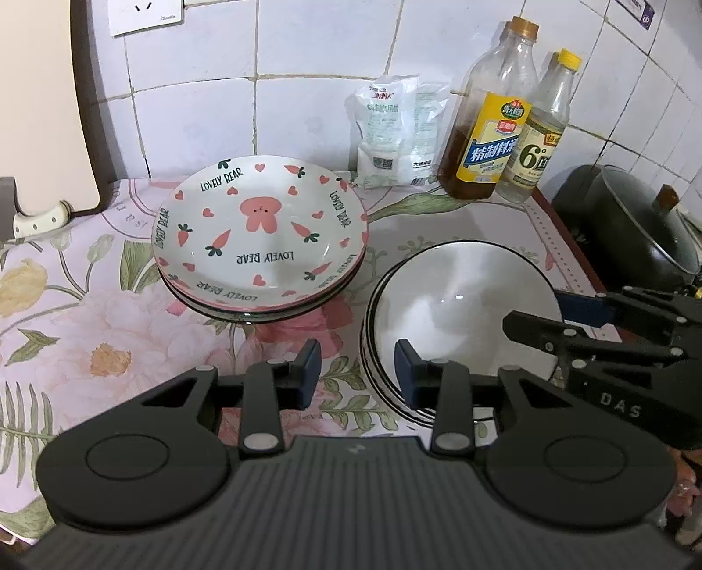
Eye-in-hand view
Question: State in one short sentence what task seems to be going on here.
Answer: Dishes are being stacked or sorted with a gripper.

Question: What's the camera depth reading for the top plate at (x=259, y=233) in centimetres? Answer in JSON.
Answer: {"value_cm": 30.7}

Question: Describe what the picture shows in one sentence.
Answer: A black gripper faces two stacks of dishes on a floral tablecloth, with two bottles and a white packet against a tiled wall behind them.

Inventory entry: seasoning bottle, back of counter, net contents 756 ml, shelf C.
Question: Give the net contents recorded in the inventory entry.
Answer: 756 ml

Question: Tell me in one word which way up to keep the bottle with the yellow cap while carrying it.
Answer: Upright

